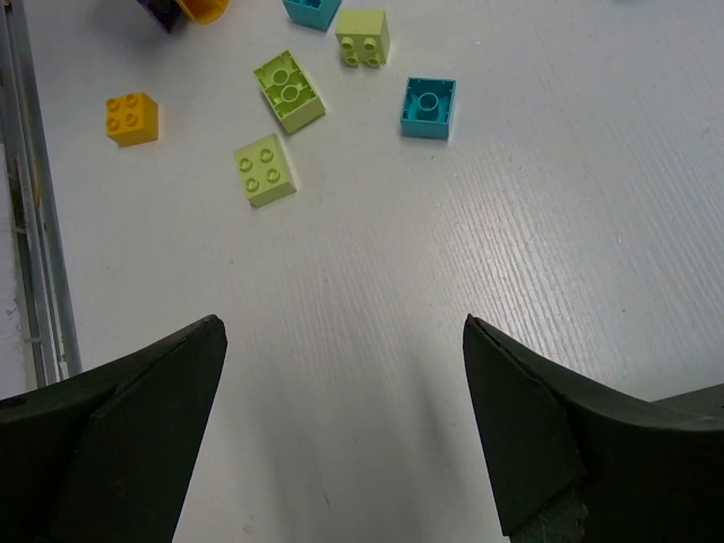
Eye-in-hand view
depth from camera for the yellow lego at 131,119 Answer: 33.4 cm
Please estimate how far the yellow lego at 131,119 lies from pixel 189,184. Answer: 6.6 cm
What's the distance to pixel 83,226 from the camera position? Answer: 34.8 cm
At what distance from the camera does pixel 50,24 appear? Answer: 39.2 cm
Between pixel 356,334 and pixel 464,526, how far is it? Answer: 13.1 cm
